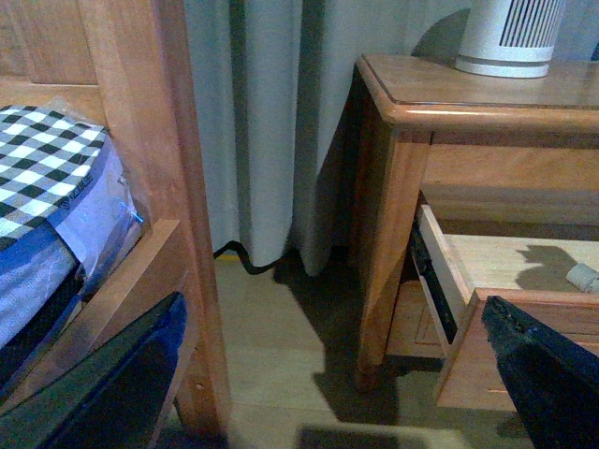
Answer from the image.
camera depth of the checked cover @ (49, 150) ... 27 centimetres
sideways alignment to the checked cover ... left: 19 centimetres
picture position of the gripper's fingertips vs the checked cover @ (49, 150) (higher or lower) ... lower
